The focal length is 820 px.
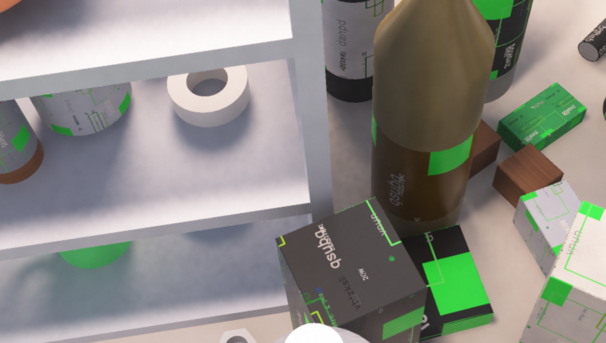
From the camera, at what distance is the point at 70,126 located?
0.604 meters

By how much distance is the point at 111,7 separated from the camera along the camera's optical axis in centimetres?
44.9

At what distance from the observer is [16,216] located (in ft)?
1.928

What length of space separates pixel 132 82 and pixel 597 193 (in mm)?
449

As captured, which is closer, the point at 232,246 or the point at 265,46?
the point at 265,46

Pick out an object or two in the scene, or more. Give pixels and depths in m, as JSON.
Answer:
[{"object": "block", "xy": [524, 174], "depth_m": 0.757}, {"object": "box", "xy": [542, 119], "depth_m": 0.804}]

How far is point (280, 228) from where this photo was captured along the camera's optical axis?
2.521 ft

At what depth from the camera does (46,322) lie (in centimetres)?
73.3

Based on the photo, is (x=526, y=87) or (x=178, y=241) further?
(x=526, y=87)

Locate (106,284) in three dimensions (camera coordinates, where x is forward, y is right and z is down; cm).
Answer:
(74.9, -18.0, 10.4)

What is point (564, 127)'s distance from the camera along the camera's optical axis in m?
0.806

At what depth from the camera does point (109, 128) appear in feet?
2.047

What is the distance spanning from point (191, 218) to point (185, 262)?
187mm

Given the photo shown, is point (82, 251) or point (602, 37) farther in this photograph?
point (602, 37)

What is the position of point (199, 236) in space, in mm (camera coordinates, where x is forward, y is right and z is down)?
(769, -97, 61)

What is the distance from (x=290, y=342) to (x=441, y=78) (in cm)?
24.5

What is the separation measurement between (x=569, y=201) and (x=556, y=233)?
3.6 cm

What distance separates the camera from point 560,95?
81.8 centimetres
